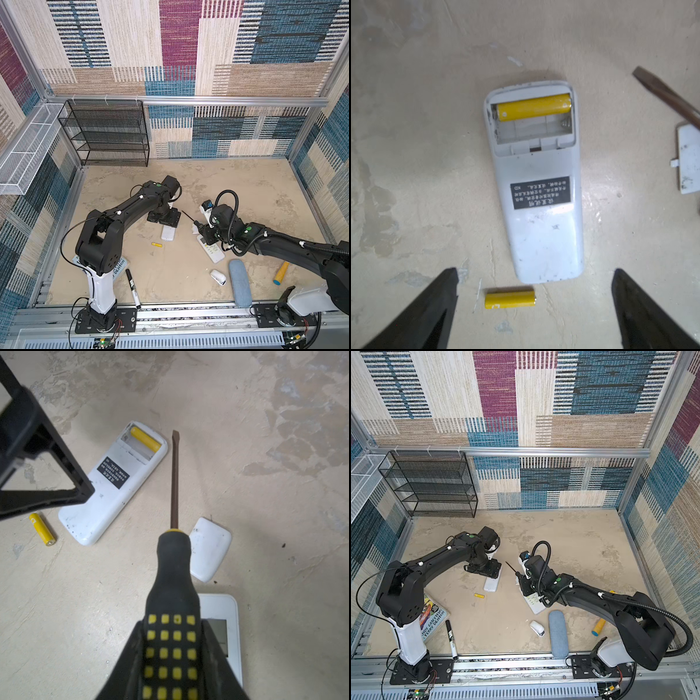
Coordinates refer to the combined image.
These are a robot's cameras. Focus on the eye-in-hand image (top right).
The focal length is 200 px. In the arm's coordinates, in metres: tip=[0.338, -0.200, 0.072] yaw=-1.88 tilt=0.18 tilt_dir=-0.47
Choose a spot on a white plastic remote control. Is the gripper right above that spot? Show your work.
White plastic remote control: pixel (537, 211)
Where the gripper would land: (529, 229)
Gap right in the image ≈ 0.006 m
Gap up in the image ≈ 0.012 m
Image right, in the arm's axes = (cos(yaw), sin(yaw)) = (cos(-1.88), sin(-1.88)) = (-0.304, -0.953)
Image up, in the arm's axes = (-sin(yaw), cos(yaw)) = (0.953, -0.304)
Move = gap right * image right + gap up * image up = 0.006 * (-0.304, -0.953) + 0.012 * (0.953, -0.304) = (0.010, -0.009) m
Goal = tip + move = (0.338, -0.200) + (0.010, -0.009) = (0.348, -0.209) m
Length of the move = sqrt(0.010^2 + (-0.009)^2) = 0.013 m
Lined up (within 0.02 m)? 0.013 < 0.02, so yes
